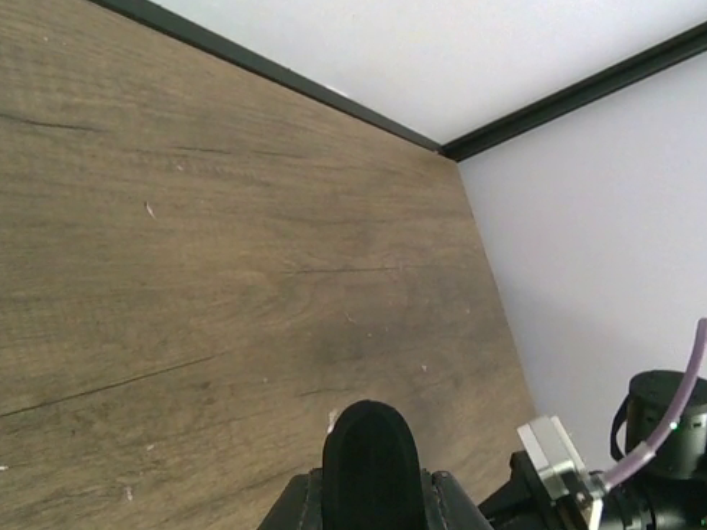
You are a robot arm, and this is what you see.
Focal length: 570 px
| range to the surface at 693,290 | 75.5 cm. |
| distance between the surface at 418,468 and the surface at 693,290 | 81.6 cm. |
| depth reading for the surface at 650,68 | 77.5 cm. |
| the surface at 7,357 depth (from camera) | 23.3 cm. |
| the surface at 102,163 distance from lens | 31.1 cm. |
| the surface at 532,450 camera distance | 35.3 cm. |
| the surface at 418,468 camera range | 7.9 cm. |
